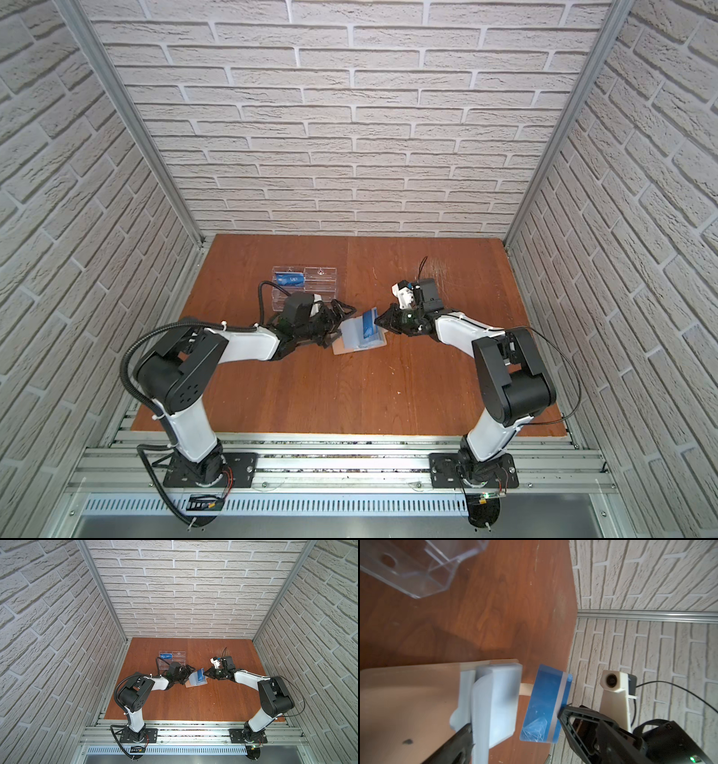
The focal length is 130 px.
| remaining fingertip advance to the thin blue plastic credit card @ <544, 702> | 2.4 inches |
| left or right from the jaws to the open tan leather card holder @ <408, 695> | left |
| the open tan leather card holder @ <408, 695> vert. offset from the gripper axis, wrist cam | up 0.9 inches |
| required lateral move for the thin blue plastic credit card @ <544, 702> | right |
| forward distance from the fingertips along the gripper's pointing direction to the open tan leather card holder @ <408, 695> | 0.3 inches |
